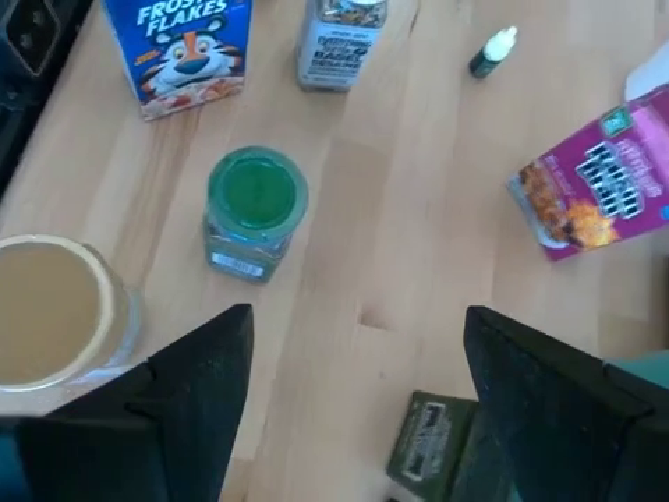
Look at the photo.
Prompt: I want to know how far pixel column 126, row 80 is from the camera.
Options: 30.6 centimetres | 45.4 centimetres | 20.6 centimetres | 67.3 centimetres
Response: 30.6 centimetres

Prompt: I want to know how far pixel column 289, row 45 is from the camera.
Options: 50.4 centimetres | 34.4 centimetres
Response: 34.4 centimetres

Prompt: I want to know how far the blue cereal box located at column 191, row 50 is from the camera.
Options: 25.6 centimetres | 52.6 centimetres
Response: 25.6 centimetres

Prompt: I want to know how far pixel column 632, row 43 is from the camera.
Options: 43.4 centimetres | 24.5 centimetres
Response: 43.4 centimetres

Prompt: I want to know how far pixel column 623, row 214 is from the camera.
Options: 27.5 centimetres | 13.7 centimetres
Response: 27.5 centimetres

